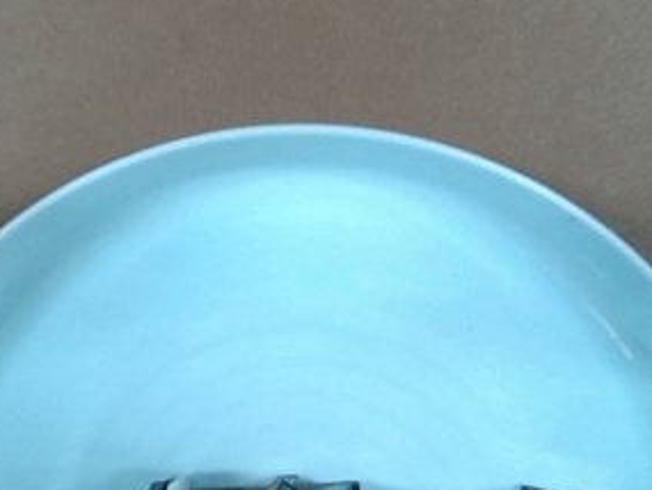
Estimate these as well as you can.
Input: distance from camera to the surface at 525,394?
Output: 18.6 centimetres
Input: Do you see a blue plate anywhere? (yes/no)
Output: yes
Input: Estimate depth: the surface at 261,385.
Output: 18.6 centimetres
